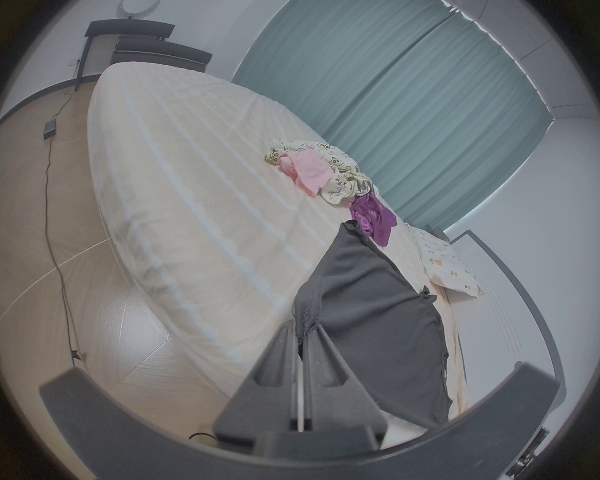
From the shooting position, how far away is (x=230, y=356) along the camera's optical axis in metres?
0.13

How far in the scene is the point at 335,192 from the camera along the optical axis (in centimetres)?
44.2

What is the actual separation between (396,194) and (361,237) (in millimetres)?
1445

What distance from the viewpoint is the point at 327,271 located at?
24.9 centimetres

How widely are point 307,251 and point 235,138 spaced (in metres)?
0.31

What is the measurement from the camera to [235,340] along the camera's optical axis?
130 millimetres

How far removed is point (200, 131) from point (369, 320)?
1.573 ft

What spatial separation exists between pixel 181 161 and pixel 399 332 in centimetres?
49.5

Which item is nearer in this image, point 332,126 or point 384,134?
point 384,134

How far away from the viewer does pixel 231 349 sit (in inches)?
4.96

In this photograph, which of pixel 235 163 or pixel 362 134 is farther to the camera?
pixel 362 134

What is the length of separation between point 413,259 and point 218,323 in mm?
845

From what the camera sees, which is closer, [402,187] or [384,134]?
[384,134]

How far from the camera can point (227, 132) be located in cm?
32.4

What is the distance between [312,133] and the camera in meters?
1.12

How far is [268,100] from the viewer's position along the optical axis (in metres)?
0.98

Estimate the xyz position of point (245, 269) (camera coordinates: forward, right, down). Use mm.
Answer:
(172, -60, 32)

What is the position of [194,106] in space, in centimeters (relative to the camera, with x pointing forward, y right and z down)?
(31.2, -28.5, -36.4)

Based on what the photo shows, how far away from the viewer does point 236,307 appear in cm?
14.4

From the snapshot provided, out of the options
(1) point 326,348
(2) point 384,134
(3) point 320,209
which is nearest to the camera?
(1) point 326,348

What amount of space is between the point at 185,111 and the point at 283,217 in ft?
1.20

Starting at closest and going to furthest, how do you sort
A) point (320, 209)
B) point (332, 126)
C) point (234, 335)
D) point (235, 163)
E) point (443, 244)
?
point (234, 335)
point (235, 163)
point (320, 209)
point (443, 244)
point (332, 126)

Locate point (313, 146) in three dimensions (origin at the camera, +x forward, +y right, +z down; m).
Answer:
(0.458, 0.044, -0.289)
